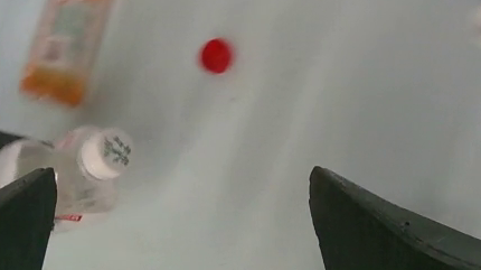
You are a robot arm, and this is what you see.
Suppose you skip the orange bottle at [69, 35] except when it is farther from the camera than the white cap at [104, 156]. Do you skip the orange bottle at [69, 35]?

no

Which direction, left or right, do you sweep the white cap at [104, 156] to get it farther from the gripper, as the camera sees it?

left

